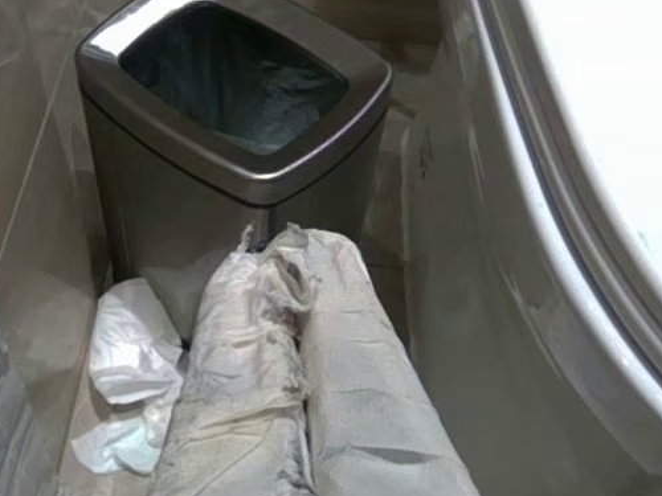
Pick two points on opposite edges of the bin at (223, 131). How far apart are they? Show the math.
Physical size ≈ 26.4 cm
Opposite edges: (102, 204), (364, 47)
Size in the image = √((364 − 102)² + (204 − 47)²) = 305 px
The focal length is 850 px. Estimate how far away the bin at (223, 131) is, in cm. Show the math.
Depth = focal length × physical size / size in the image = 850 × 26.4 / 305 = 73.6 cm
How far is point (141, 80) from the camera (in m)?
0.718
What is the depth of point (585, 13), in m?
0.455
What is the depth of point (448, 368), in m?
0.677
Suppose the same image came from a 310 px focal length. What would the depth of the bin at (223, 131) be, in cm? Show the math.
Depth = focal length × physical size / size in the image = 310 × 26.4 / 305 = 26.8 cm
